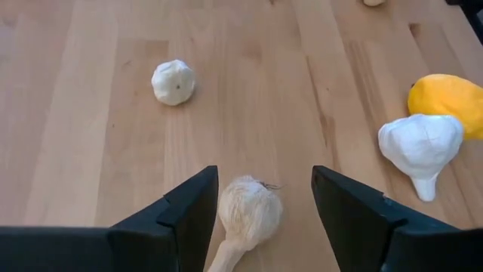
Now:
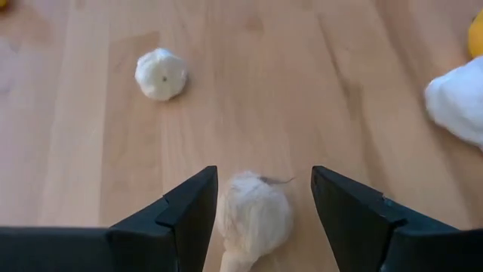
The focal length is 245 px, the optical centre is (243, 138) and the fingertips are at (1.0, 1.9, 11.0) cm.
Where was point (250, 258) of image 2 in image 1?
[248, 246]
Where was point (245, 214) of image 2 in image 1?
[252, 209]
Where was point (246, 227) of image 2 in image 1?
[251, 220]
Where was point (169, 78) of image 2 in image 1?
[182, 86]
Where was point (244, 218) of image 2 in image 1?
[251, 212]
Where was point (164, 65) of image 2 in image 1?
[180, 75]
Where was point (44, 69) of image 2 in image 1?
[44, 52]
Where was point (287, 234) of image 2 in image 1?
[277, 229]
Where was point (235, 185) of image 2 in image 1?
[242, 186]
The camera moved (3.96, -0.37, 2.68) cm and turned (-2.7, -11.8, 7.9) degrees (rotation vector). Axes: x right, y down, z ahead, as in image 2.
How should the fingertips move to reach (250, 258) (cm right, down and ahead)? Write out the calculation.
Same point in image 1: (248, 246)
Lens distortion: small
Without the rotation = (248, 246) rotated by (2.7, 11.8, -7.9) degrees = (313, 230)
Disparity in x = 313 − 250 = 63 px
Pixels from centre = 313 − 243 = 70 px
Depth = (focal length × move right − pixels from centre × move ahead) ÷ disparity = (245 × 3.96 − 70 × 2.68) ÷ 63 = (970.2 − 187.6) ÷ 63 = 782.6 ÷ 63 = 12.4 cm
Right of the camera = (x − centre x) × depth ÷ focal length = (250 − 243) × 12.4 ÷ 245 = 0.4 cm
Down from the camera = (y − centre y) × depth ÷ focal length = (258 − 138) × 12.4 ÷ 245 = 6.1 cm
From the fingertips = (right, down, depth) − fingertips = (0.4, 6.1, 12.4) − (1.0, 1.9, 11.0) = (-0.6, 4.2, 1.4) cm
Between the fingers? no
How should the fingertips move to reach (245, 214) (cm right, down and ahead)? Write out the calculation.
Same point in image 1: (252, 209)
Lens distortion: small
Without the rotation = (252, 209) rotated by (2.7, 11.8, -7.9) degrees = (312, 193)
Disparity in x = 312 − 245 = 67 px
Pixels from centre = 312 − 243 = 69 px
Depth = (focal length × move right − pixels from centre × move ahead) ÷ disparity = (245 × 3.96 − 69 × 2.68) ÷ 67 = (970.2 − 184.92) ÷ 67 = 785.28 ÷ 67 = 11.7 cm
Right of the camera = (x − centre x) × depth ÷ focal length = (245 − 243) × 11.7 ÷ 245 = 0.1 cm
Down from the camera = (y − centre y) × depth ÷ focal length = (214 − 138) × 11.7 ÷ 245 = 3.6 cm
From the fingertips = (right, down, depth) − fingertips = (0.1, 3.6, 11.7) − (1.0, 1.9, 11.0) = (-0.9, 1.7, 0.7) cm
Between the fingers? no
